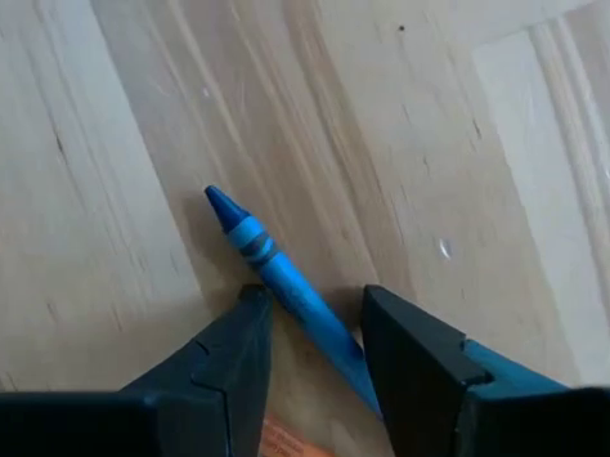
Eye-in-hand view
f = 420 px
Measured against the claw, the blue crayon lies left.
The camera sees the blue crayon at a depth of nine centimetres.
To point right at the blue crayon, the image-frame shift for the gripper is up.
